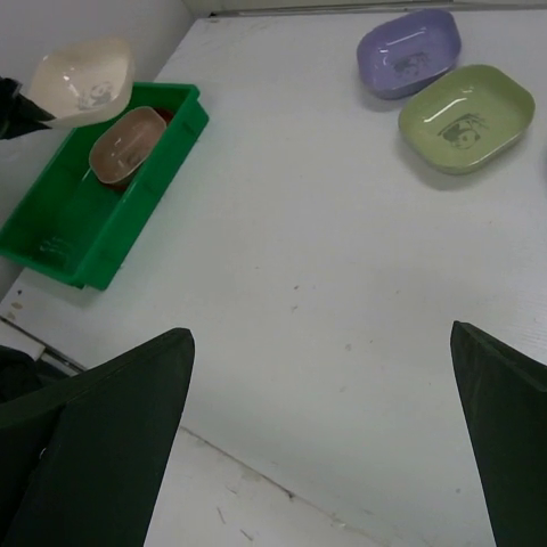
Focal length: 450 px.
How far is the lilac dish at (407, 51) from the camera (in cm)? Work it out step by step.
True size ≈ 14.4 cm
Opposite edges: (359, 72), (459, 35)
Size in pixels = sqrt((459 - 359)^2 + (72 - 35)^2) = 107 px
Depth = focal length * true size / size in pixels = 450 * 14.4 / 107 = 60.6 cm
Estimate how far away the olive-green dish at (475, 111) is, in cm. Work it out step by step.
True size ≈ 14.3 cm
Opposite edges: (418, 152), (515, 82)
Size in pixels = sqrt((515 - 418)^2 + (152 - 82)^2) = 120 px
Depth = focal length * true size / size in pixels = 450 * 14.3 / 120 = 53.6 cm
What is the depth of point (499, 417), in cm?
10.6
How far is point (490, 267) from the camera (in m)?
0.481
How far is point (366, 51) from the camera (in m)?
0.662
